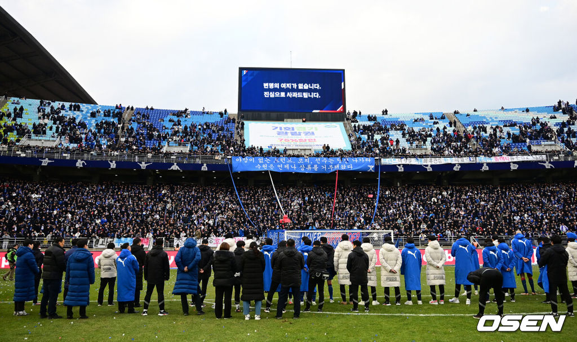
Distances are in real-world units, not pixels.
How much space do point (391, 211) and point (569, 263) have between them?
81.1 ft

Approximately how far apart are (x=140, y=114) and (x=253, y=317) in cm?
4163

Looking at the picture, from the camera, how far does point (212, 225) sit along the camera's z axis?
33.1 metres

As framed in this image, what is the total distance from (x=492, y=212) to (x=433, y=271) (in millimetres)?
27164

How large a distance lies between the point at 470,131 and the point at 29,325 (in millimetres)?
45866

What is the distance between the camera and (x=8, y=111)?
137 feet

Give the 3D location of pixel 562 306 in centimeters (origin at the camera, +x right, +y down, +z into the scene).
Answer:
(707, 351, 1044)

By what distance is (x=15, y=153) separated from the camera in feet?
112

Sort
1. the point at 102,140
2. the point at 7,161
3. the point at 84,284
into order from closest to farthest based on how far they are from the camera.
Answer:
the point at 84,284 < the point at 7,161 < the point at 102,140

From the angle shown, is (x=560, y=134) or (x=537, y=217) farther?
(x=560, y=134)

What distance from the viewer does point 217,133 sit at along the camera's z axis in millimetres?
44562

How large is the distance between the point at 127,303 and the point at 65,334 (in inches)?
99.2

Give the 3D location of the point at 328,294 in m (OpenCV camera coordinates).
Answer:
(1.38, 4.24, 13.80)

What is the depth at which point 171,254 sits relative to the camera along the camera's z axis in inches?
920

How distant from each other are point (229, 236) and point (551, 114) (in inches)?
1909

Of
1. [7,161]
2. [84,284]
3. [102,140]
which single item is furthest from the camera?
[102,140]

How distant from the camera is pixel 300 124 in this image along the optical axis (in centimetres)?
4612

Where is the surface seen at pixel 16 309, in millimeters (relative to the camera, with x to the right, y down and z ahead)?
(-6842, 3481, 10148)

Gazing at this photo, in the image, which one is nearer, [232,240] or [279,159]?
[232,240]

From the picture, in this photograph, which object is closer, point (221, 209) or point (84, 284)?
point (84, 284)

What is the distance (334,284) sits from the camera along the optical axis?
16.8m

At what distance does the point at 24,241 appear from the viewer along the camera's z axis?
1063 centimetres

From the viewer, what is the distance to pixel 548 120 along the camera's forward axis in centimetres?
4531
